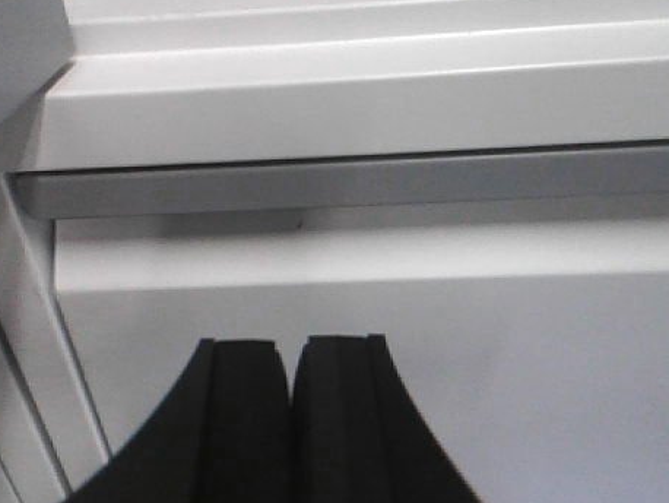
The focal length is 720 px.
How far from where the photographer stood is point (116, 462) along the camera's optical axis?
0.265 ft

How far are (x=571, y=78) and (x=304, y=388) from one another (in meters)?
0.119

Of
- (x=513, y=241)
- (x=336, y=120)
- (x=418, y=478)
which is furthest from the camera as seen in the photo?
(x=513, y=241)

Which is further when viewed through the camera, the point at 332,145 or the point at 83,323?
the point at 83,323

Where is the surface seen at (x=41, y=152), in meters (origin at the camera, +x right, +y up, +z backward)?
(-0.079, 0.027, -0.190)

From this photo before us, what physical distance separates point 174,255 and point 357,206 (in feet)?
0.191

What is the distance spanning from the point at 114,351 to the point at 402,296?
96mm

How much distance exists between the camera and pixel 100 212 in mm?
204

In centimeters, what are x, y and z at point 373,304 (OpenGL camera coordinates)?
(1.2, -1.6, -22.4)

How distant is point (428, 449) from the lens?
0.089m

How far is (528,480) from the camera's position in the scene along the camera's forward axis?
274 millimetres

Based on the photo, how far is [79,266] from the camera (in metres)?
0.222

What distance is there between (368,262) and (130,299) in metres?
0.075

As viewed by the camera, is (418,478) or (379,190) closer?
(418,478)

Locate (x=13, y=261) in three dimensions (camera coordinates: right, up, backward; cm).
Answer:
(-9.6, -0.3, -21.2)

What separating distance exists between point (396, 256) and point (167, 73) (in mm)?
87

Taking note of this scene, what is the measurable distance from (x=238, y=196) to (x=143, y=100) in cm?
3.8

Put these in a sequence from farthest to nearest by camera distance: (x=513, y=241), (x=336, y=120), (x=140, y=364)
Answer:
(x=140, y=364), (x=513, y=241), (x=336, y=120)

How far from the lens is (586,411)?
0.250 m

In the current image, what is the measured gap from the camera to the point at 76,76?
0.188m

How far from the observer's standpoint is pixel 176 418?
0.090m

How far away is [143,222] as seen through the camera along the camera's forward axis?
0.723 ft

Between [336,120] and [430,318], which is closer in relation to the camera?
[336,120]
